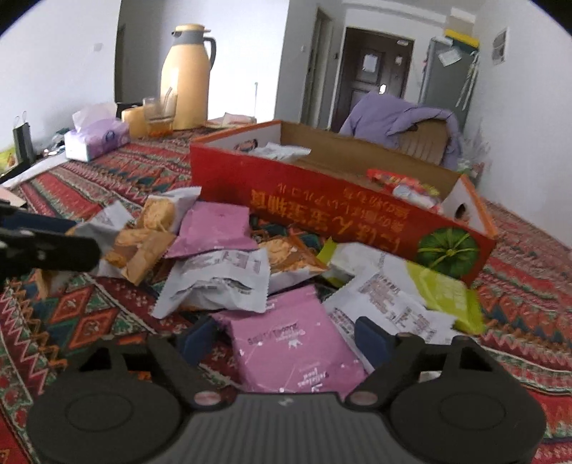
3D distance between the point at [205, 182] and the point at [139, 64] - 417.7 cm
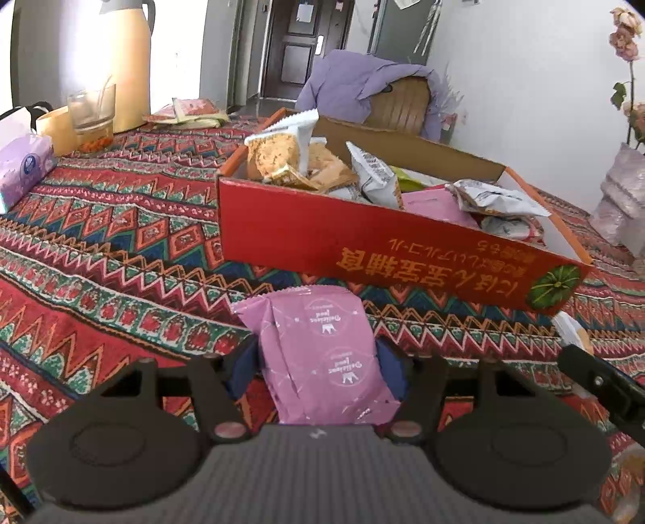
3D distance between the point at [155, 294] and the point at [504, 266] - 25.9 cm
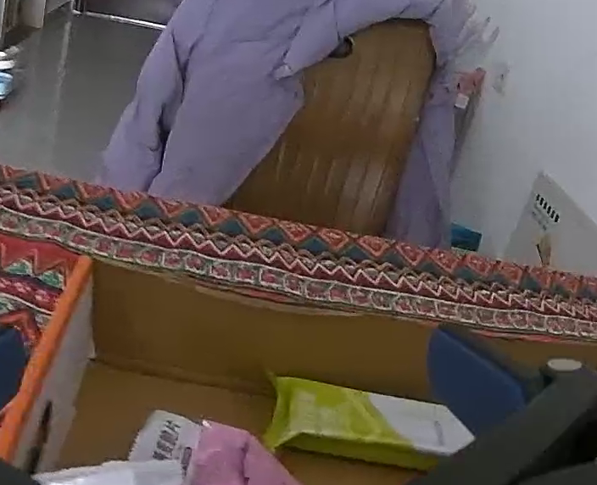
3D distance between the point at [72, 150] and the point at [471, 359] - 234.2 cm
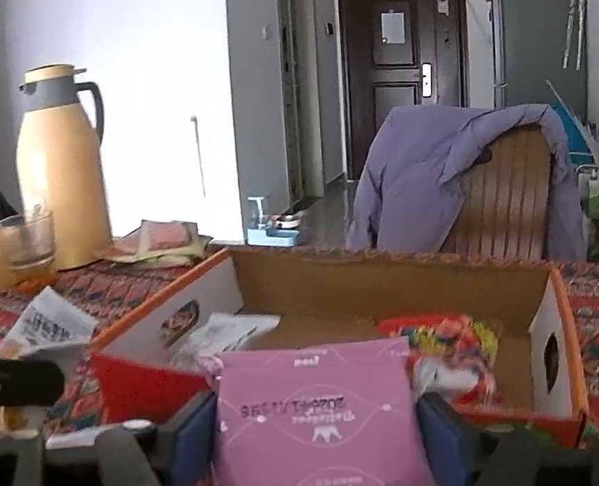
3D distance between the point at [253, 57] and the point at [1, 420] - 315.5 cm
